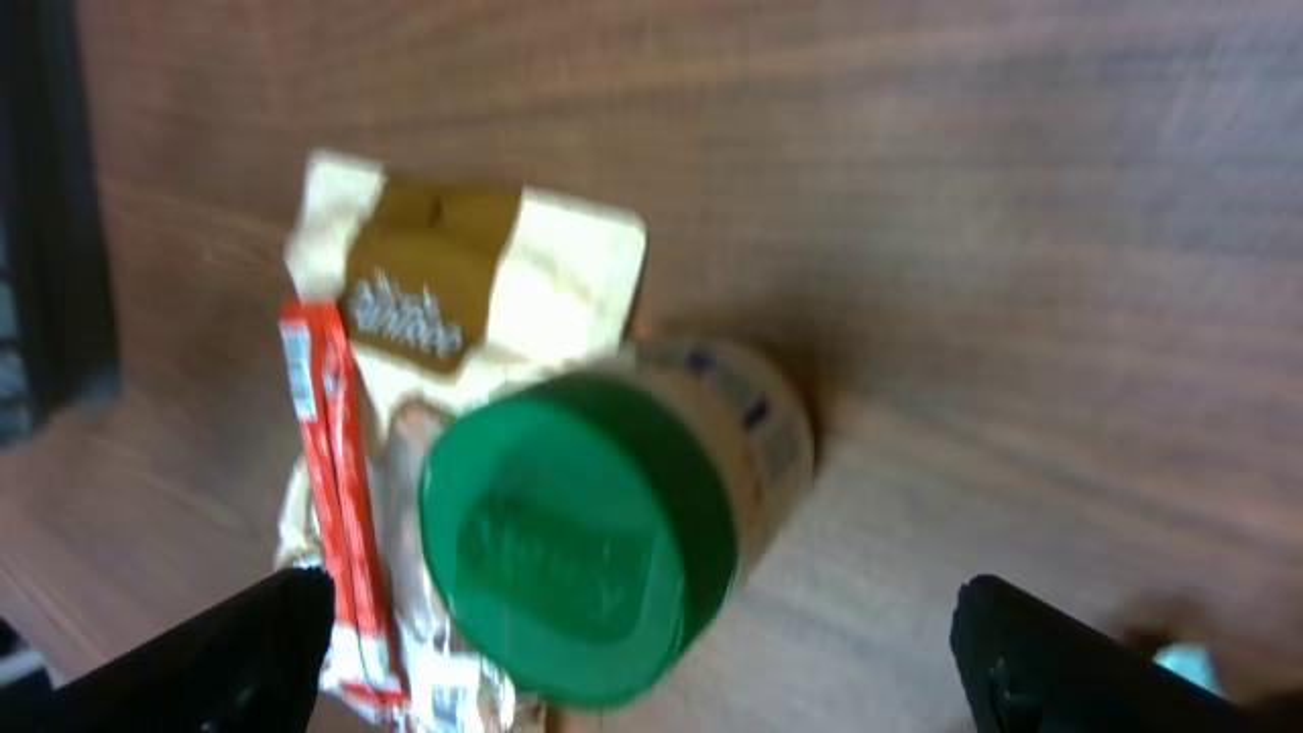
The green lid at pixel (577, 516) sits 4.7 in from the camera.
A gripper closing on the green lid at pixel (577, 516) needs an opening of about 2.3 in.
